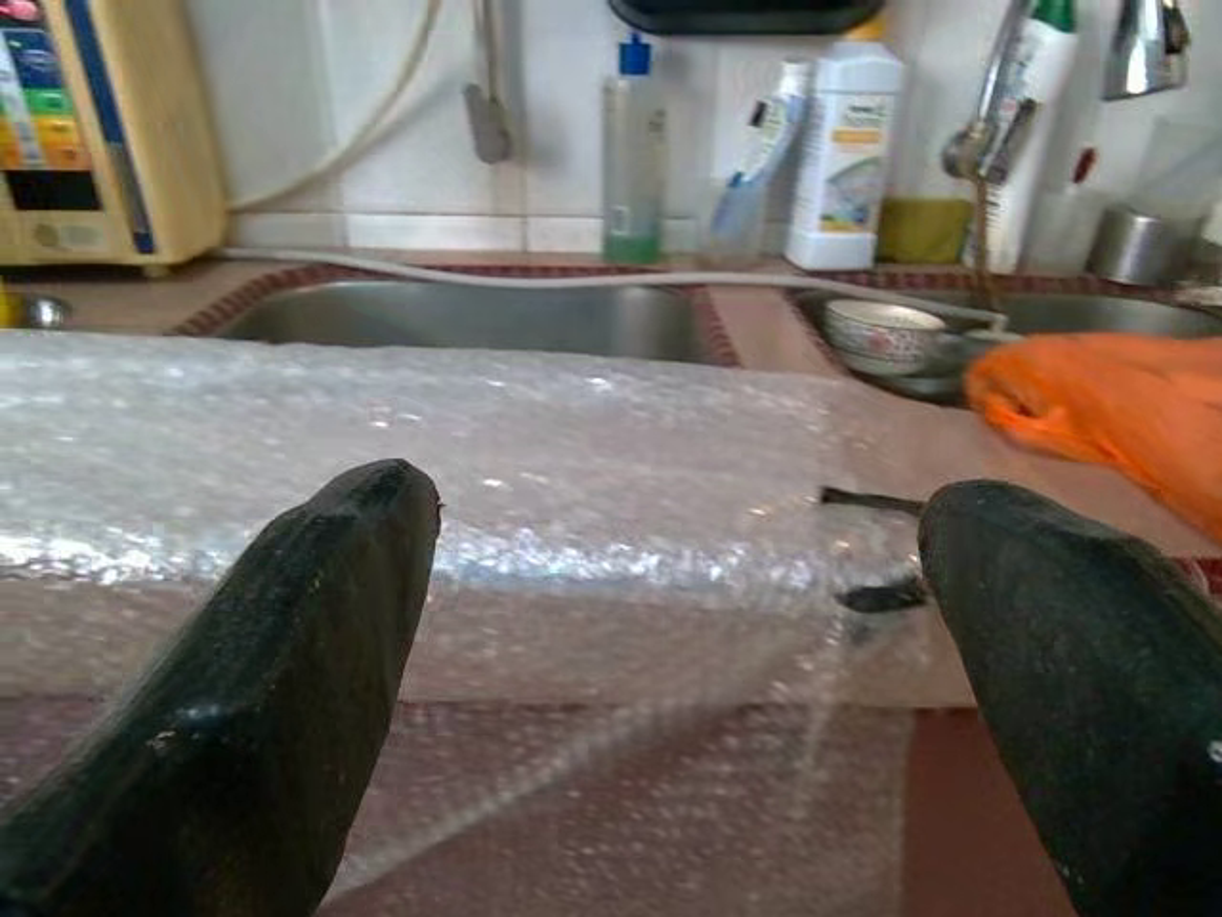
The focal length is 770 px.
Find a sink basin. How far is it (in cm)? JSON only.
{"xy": [642, 323], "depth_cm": 74.0}
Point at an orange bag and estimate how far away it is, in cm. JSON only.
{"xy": [1131, 402], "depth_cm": 38.8}
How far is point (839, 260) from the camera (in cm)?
75.5
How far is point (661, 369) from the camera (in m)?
0.42
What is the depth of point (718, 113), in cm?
76.5
